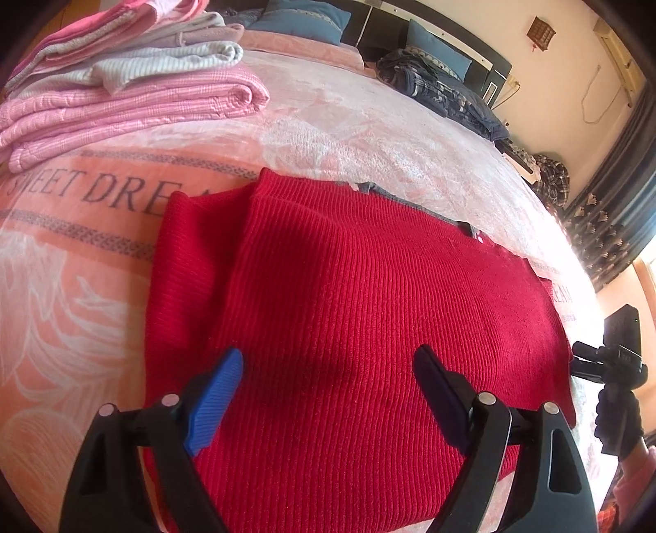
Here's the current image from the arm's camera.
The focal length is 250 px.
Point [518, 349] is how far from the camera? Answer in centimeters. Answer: 18.2
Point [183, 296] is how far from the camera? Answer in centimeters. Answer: 13.2
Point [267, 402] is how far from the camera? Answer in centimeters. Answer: 11.4
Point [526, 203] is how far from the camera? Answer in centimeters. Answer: 52.9
